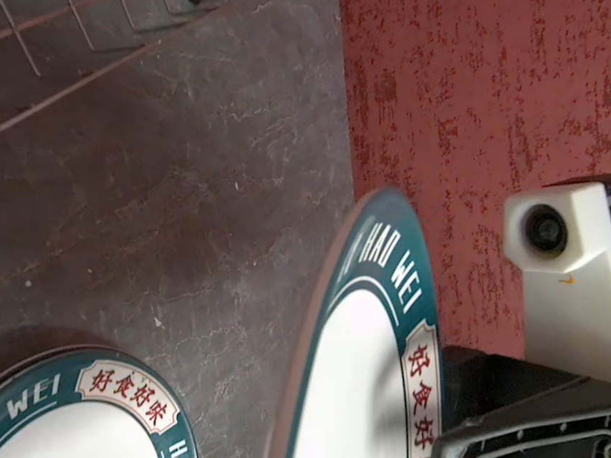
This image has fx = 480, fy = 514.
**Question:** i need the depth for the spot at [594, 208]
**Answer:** 7.9 inches

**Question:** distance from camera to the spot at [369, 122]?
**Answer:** 28.3 inches

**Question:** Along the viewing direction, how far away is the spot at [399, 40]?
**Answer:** 27.4 inches

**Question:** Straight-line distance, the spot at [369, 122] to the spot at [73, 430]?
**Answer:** 22.9 inches

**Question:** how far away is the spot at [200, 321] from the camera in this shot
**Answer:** 13.8 inches

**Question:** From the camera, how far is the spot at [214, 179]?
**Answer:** 15.0 inches

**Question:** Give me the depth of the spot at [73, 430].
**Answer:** 9.1 inches

